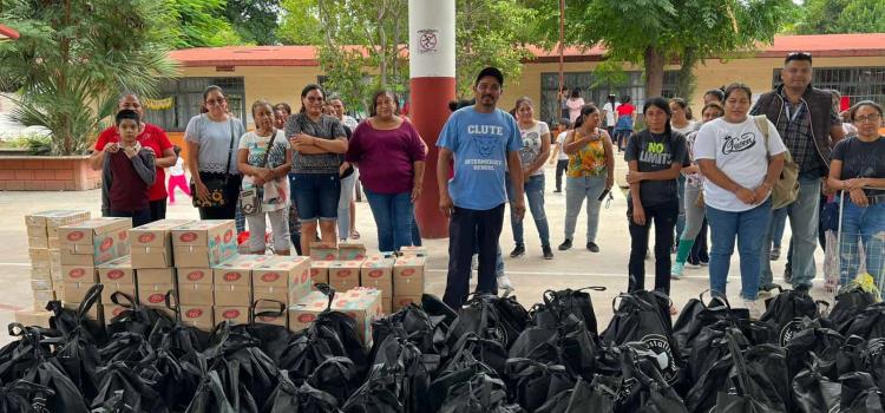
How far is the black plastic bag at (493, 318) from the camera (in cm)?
341.6
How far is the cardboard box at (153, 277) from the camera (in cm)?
367.0
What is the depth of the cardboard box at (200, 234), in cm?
366.0
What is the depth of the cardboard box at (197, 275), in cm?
367.0
